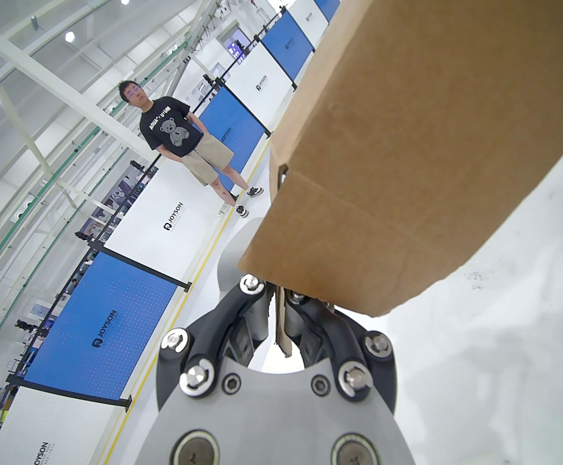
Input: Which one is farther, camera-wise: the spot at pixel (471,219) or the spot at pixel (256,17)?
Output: The spot at pixel (256,17)
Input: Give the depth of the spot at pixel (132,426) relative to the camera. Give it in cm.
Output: About 188.3 cm
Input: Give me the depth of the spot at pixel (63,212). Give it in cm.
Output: About 366.8 cm
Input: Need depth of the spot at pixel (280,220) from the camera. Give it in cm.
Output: About 6.7 cm
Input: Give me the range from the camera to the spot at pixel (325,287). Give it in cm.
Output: About 8.3 cm
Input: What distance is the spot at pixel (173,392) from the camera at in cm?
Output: About 5.7 cm
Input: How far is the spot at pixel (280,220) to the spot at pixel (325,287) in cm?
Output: About 3.5 cm
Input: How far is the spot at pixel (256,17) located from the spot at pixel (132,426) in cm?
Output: About 766.2 cm
